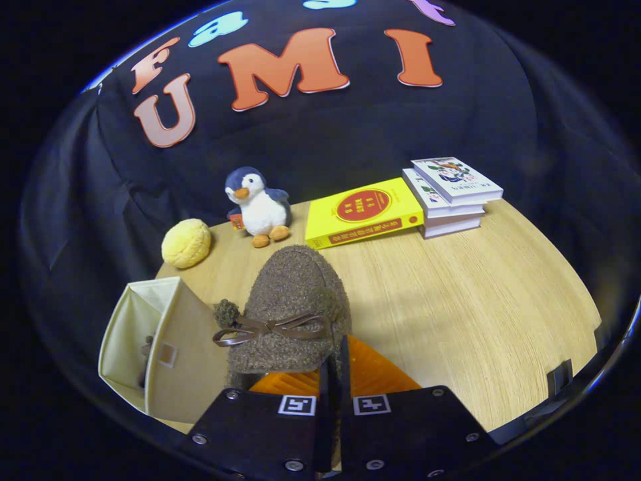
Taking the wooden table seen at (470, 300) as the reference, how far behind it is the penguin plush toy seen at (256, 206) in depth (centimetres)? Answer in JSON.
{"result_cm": 23.2}
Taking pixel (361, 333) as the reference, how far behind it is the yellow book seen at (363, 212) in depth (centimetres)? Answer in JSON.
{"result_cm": 16.2}
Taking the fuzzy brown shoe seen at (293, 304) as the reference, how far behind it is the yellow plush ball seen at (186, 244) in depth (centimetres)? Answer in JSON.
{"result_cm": 38.5}
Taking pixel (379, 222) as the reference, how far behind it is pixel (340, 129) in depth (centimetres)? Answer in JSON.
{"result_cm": 13.0}
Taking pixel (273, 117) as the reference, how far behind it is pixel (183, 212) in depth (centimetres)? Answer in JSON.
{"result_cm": 31.0}
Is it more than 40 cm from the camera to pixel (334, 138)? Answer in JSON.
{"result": true}
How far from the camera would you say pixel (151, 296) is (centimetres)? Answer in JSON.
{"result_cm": 30.5}
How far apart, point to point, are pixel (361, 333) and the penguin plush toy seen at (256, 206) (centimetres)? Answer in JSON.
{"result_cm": 40.6}
